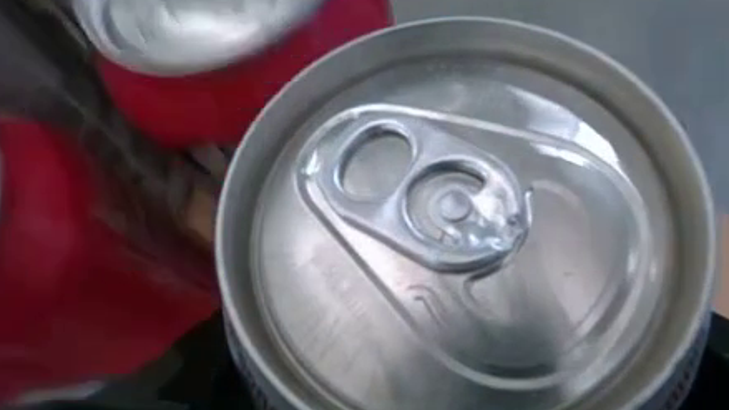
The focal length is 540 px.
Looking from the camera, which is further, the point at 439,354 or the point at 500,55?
the point at 500,55

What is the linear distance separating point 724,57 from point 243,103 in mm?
1573

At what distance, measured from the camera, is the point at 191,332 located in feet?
0.267

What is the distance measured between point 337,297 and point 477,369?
21 millimetres

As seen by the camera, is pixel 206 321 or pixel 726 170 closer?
pixel 206 321

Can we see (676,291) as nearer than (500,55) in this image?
Yes

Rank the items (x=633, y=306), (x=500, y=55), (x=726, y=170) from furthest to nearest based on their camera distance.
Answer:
(x=726, y=170) → (x=500, y=55) → (x=633, y=306)

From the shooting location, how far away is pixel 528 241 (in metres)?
0.075

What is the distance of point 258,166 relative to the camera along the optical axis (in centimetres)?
8.6

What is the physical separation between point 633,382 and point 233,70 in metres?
0.083

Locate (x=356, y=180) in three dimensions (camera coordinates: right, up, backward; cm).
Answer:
(-0.1, 0.4, -8.2)

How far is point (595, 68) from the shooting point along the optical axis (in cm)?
8.4

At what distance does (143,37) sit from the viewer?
0.108 metres

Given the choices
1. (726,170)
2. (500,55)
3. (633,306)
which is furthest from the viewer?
(726,170)

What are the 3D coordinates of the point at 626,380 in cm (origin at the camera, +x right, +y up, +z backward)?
(3.3, -2.2, -6.6)

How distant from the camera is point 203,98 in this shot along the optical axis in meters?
0.105

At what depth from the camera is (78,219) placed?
10.6 centimetres

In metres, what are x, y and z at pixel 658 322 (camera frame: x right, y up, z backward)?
(0.039, -0.016, -0.069)

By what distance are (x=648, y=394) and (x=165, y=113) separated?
0.315ft

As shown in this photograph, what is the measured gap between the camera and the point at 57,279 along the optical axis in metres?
0.100

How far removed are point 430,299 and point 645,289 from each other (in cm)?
2.9

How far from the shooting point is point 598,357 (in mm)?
68

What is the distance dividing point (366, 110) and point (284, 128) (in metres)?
0.014
